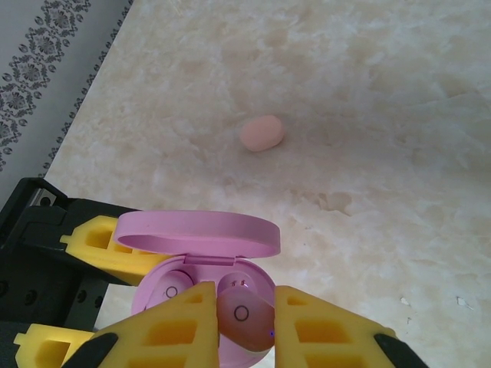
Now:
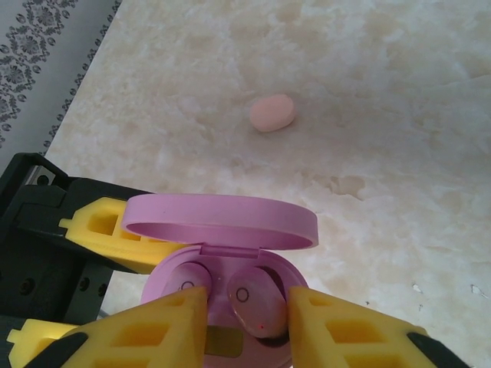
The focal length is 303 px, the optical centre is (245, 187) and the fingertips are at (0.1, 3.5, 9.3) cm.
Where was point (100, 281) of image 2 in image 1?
[96, 294]
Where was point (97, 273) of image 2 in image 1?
[93, 286]
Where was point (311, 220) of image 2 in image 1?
[274, 230]
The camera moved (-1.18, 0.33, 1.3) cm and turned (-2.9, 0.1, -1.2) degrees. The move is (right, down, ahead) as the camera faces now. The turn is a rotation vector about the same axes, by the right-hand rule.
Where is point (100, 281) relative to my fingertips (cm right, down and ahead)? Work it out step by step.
Match in image 1: (96, 294)
Lens distortion: small
With the camera's turn undone = (96, 294) rotated by (2.9, -0.1, 1.2) degrees = (96, 274)
Disparity in y = 274 - 281 = -7 px, too small to triangulate
Depth: about 15.5 cm
Right of the camera = (x - centre x) * depth / focal length = (100 - 245) * 15.5 / 303 = -7.4 cm
Down from the camera = (y - centre y) * depth / focal length = (281 - 187) * 15.5 / 303 = 4.8 cm
Offset = (right, down, depth) - fingertips = (-7.4, 4.8, 15.5) - (0.1, 3.5, 9.3) = (-7.5, 1.3, 6.2) cm
Between the fingers? no
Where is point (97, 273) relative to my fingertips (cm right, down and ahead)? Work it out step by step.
Match in image 1: (93, 286)
Lens distortion: small
With the camera's turn undone = (93, 286) rotated by (2.9, -0.1, 1.2) degrees = (93, 266)
Disparity in y = 266 - 273 = -7 px, too small to triangulate
Depth: about 15.2 cm
Right of the camera = (x - centre x) * depth / focal length = (97 - 245) * 15.2 / 303 = -7.4 cm
Down from the camera = (y - centre y) * depth / focal length = (273 - 187) * 15.2 / 303 = 4.3 cm
Offset = (right, down, depth) - fingertips = (-7.4, 4.3, 15.2) - (0.1, 3.5, 9.3) = (-7.5, 0.8, 5.9) cm
Between the fingers? no
